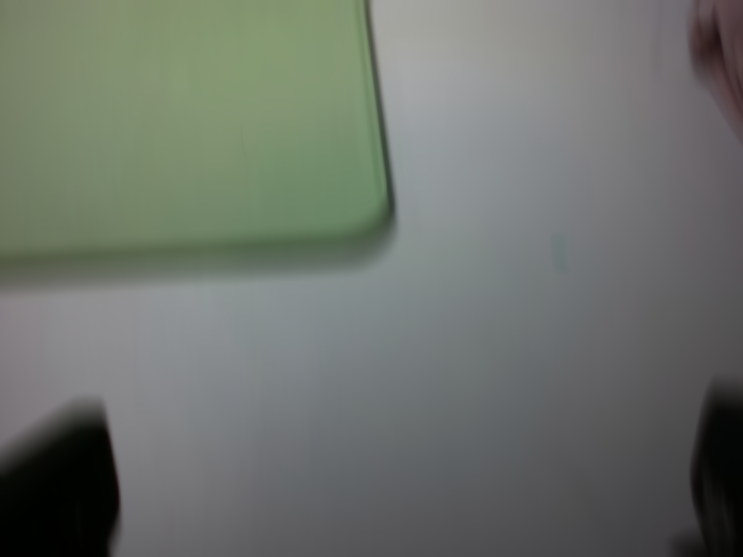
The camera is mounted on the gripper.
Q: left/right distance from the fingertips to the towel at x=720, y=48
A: About 22.7 centimeters right, I think.
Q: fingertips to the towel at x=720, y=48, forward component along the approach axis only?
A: About 31.4 centimeters, forward only.
